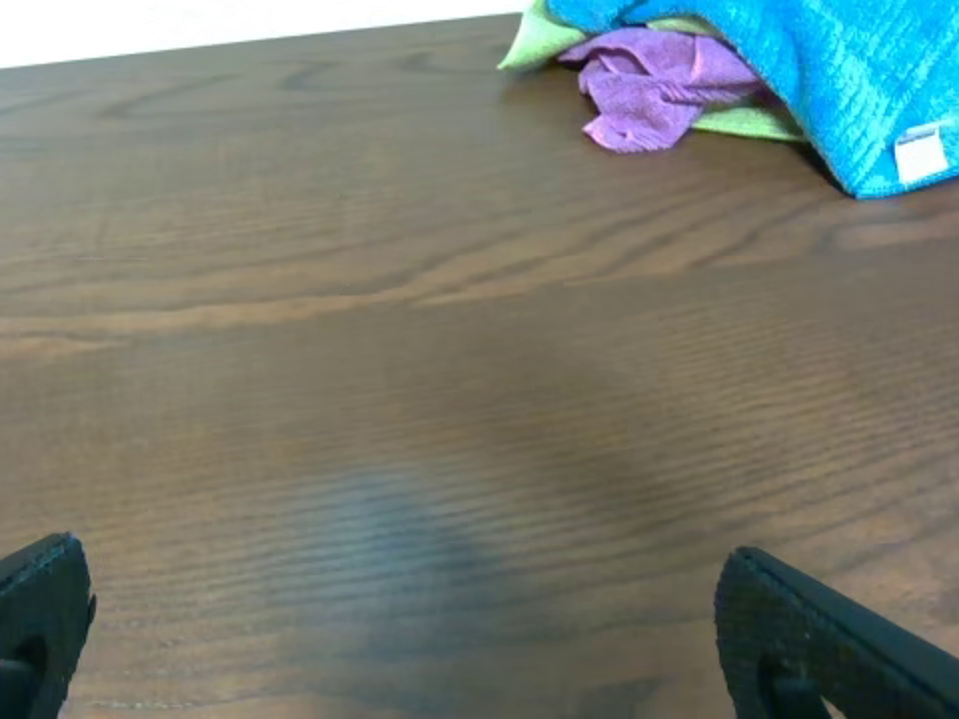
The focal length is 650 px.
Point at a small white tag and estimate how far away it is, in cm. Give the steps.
Position in the image: (920, 148)
Opposite edges: (895, 159), (942, 149)
Apparent span = sqrt((942 - 895)^2 + (159 - 149)^2) = 48 px
Actual span ≈ 2.4 cm
Depth = focal length * actual span / apparent span = 650 * 2.4 / 48 = 32.5 cm
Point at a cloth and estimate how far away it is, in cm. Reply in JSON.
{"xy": [658, 72], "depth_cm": 40.1}
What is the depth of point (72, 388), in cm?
29.3
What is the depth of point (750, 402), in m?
0.270
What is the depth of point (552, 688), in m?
0.201
